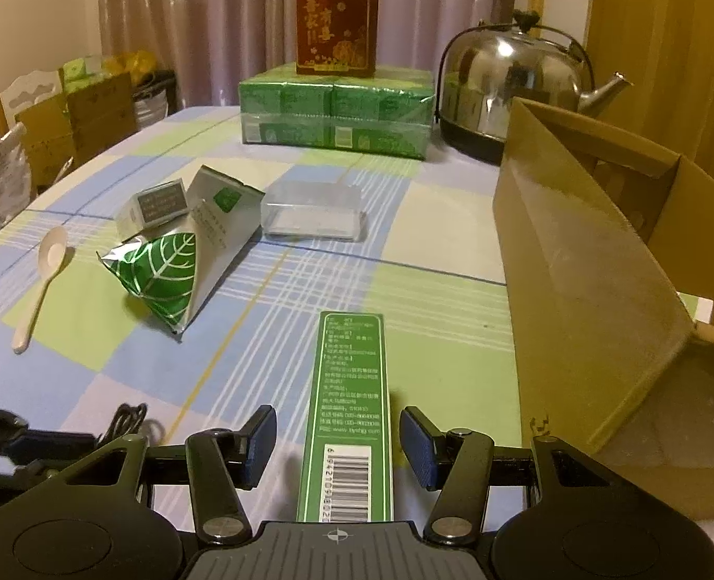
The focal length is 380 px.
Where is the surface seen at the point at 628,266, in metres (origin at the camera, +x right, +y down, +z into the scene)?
(0.093, -0.010, 0.111)

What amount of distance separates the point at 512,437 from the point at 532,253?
4.48 inches

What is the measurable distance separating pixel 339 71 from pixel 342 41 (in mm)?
46

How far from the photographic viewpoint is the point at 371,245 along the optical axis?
1.083ft

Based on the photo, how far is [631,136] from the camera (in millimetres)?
305

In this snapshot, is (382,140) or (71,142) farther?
(71,142)

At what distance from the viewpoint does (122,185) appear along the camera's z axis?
42.3 cm

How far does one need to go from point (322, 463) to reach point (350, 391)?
30 mm

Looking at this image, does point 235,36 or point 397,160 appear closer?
point 397,160

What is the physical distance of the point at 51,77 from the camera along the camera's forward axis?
3.367 feet

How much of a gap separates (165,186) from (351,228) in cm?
16.1

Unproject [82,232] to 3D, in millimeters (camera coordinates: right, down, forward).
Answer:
(-289, -68, 339)

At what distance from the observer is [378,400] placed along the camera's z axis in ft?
0.42

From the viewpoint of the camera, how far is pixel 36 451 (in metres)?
0.12

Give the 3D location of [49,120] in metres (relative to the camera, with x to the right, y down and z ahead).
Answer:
(-0.931, -0.555, 0.848)

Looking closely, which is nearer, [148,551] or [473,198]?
[148,551]

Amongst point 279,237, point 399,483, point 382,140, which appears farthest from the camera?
point 382,140

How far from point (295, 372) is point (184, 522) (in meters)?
0.11

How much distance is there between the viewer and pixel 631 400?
95 millimetres

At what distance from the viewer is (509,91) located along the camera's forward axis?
18.45 inches

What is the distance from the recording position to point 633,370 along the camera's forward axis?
0.322ft

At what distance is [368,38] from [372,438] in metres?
0.52

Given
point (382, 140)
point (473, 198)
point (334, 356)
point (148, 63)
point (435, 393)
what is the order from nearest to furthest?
1. point (334, 356)
2. point (435, 393)
3. point (473, 198)
4. point (382, 140)
5. point (148, 63)
